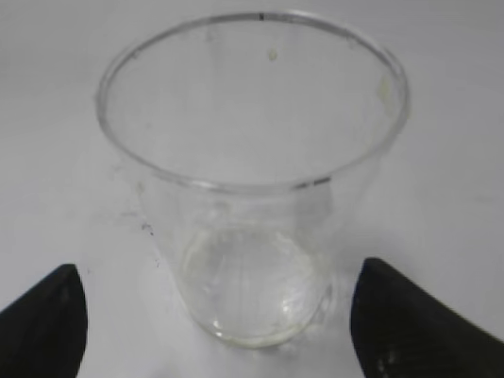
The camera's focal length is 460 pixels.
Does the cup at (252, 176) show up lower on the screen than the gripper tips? no
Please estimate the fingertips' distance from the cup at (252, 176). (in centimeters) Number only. 9.8
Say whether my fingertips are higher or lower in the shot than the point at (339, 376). higher
